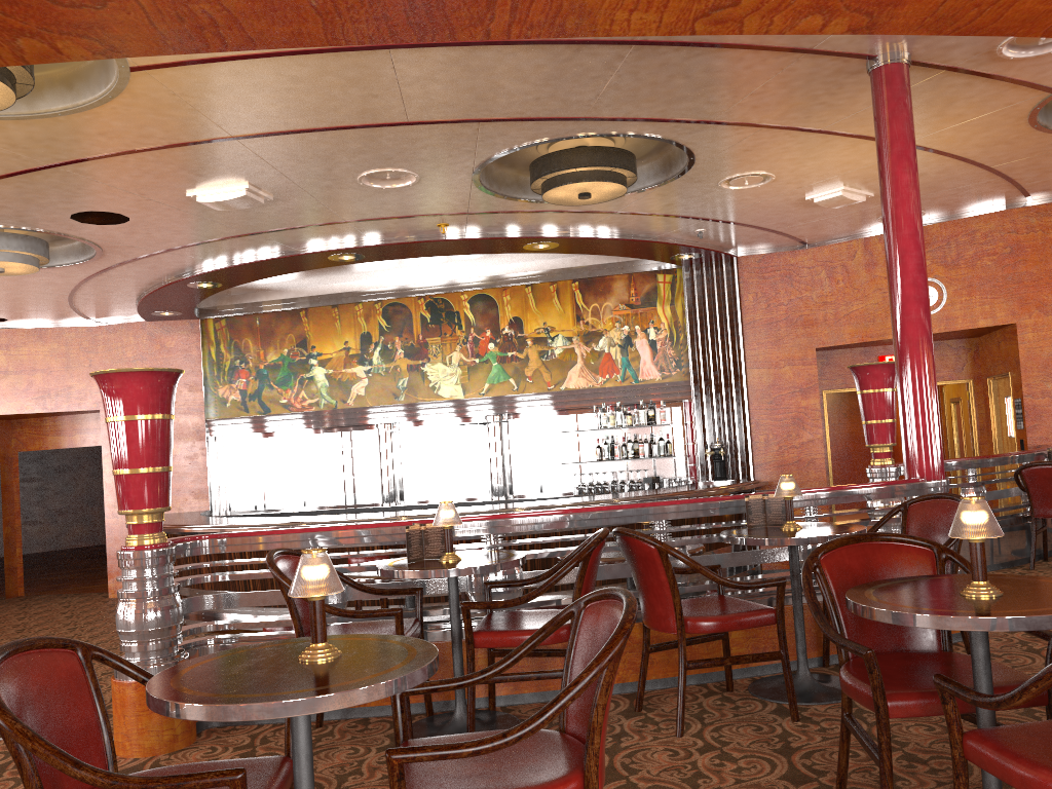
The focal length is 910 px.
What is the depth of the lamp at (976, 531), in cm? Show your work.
Edge pixels: (968, 489), (991, 600)
Real size ~ 29.3 cm
Size in pixels = sqrt((991 - 968)**2 + (600 - 489)**2) = 113 px
Distance = focal length * real size / size in pixels = 910 * 29.3 / 113 = 236.0 cm
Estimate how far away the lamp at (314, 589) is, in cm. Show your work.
Edge pixels: (316, 548), (316, 665)
Real size ~ 27.4 cm
Size in pixels = 665 - 548 = 117 px
Distance = focal length * real size / size in pixels = 910 * 27.4 / 117 = 213.1 cm
